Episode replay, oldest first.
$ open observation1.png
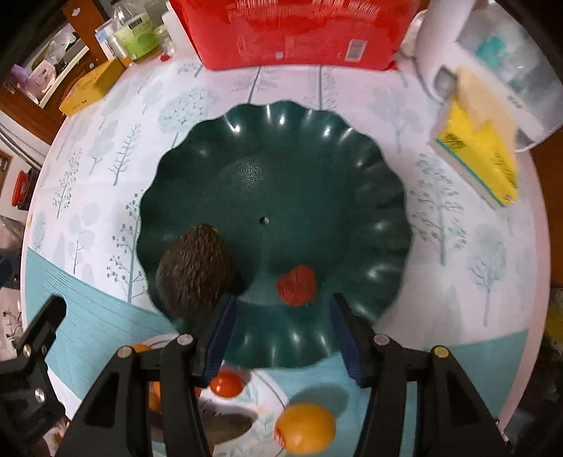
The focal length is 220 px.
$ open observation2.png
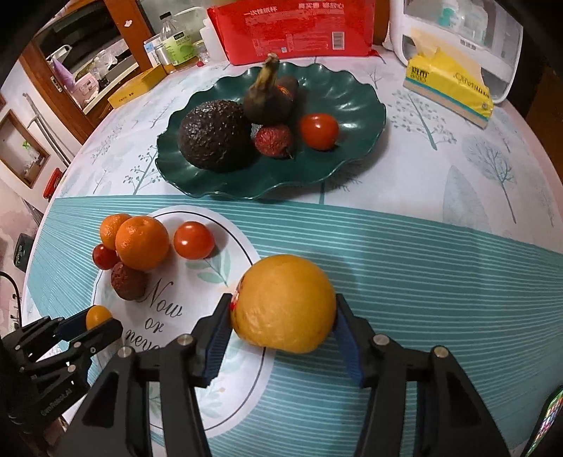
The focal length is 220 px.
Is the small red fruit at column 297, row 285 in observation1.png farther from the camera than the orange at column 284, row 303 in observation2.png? yes
